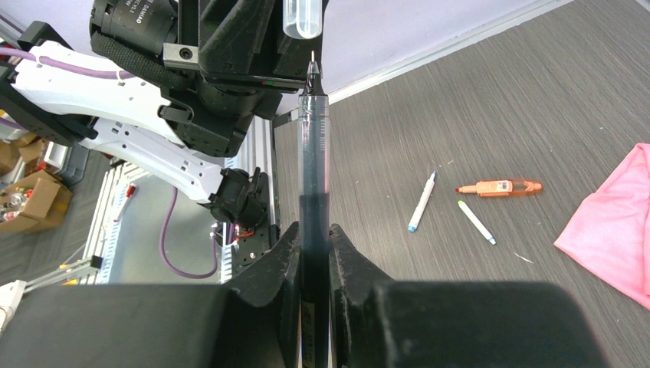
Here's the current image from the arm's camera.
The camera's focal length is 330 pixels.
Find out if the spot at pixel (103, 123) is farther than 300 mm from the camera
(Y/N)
Y
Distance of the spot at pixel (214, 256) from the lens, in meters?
0.685 m
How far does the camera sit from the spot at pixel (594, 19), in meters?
0.570 m
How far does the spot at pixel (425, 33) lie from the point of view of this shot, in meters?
0.722 m
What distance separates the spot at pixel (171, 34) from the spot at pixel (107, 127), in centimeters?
28.3 cm
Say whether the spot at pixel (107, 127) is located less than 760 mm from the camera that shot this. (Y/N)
Y
